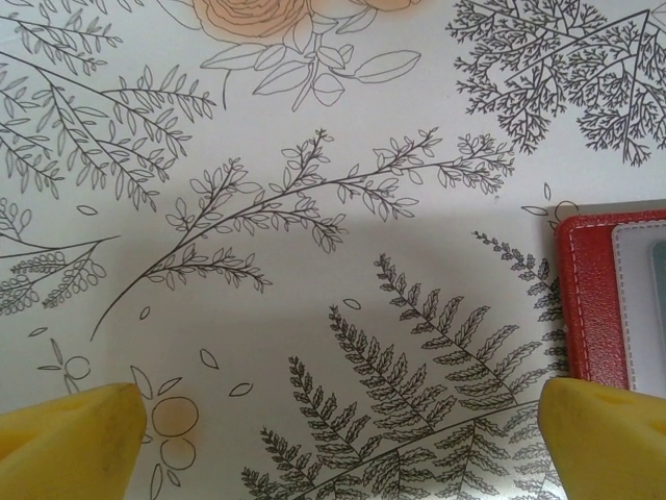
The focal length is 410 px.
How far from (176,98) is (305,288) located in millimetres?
67

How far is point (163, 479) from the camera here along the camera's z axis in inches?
4.34

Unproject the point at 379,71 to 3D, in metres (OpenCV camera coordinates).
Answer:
(0.013, -0.053, 0.119)

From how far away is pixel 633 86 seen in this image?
4.75 inches

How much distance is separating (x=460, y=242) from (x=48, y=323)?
0.389ft

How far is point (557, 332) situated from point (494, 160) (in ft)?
0.172

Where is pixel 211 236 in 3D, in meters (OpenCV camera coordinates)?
(-0.035, -0.004, 0.115)

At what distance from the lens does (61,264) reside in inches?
4.48

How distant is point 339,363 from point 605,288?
76 millimetres

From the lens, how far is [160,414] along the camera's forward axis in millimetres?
112

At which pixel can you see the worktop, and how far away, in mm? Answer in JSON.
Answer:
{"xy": [260, 156], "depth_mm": 117}

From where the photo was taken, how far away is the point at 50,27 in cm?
11.8

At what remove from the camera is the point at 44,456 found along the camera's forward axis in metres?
0.063

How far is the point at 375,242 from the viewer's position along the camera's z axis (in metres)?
0.116

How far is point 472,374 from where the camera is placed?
0.374 ft
